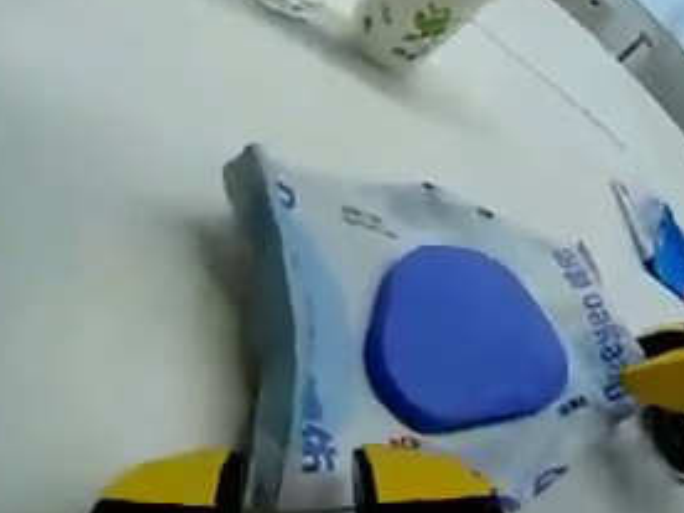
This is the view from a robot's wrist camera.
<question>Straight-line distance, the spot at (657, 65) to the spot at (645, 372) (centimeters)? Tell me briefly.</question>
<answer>About 172 centimeters apart.</answer>
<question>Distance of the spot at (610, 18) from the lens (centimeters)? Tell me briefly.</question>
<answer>The depth is 284 centimeters.</answer>
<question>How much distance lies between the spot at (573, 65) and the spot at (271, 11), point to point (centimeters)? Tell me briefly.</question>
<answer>About 55 centimeters.</answer>
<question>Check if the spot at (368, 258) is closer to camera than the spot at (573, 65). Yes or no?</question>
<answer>Yes.</answer>
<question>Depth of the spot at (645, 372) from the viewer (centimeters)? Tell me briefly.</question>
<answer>Approximately 21 centimeters.</answer>
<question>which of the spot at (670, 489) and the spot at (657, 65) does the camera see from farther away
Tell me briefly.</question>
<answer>The farther one is the spot at (657, 65).</answer>
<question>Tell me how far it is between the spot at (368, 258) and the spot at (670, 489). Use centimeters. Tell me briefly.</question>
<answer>Around 24 centimeters.</answer>
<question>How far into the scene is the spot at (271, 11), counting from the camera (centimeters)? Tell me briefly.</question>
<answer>It's roughly 26 centimeters from the lens.</answer>
